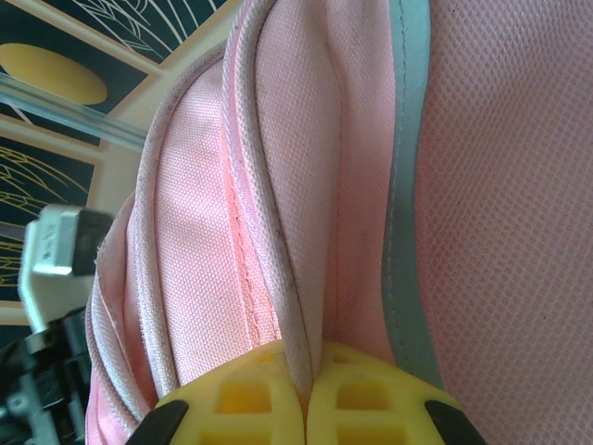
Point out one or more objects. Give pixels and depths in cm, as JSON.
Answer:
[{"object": "backpack", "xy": [481, 185], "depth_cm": 9.2}, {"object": "dark wall panel", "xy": [42, 181], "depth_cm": 73.6}, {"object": "beige frame bar", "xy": [111, 46], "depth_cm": 59.8}]

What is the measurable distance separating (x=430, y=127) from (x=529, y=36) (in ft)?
0.11

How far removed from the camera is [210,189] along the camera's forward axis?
0.10 meters

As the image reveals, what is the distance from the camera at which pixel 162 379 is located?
9.9cm

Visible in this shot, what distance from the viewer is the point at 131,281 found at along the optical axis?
0.11 metres

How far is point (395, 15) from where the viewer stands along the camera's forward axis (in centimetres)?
9.1

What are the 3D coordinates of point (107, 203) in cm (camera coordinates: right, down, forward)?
(-42.0, -5.1, 81.2)

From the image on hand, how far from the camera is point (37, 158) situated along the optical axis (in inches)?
28.93

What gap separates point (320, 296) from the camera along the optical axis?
7.9cm

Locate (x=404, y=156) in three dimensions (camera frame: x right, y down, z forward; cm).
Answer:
(2.7, -1.7, 9.0)

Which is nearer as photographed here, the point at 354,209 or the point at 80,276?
the point at 354,209

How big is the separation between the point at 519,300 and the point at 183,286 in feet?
0.28

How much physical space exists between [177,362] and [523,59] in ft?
0.40

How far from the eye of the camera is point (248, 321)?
3.65 inches

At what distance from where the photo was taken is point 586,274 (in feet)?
0.29

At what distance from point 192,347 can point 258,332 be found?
0.02 meters

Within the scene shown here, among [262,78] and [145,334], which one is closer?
[262,78]

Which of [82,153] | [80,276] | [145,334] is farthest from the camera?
[82,153]
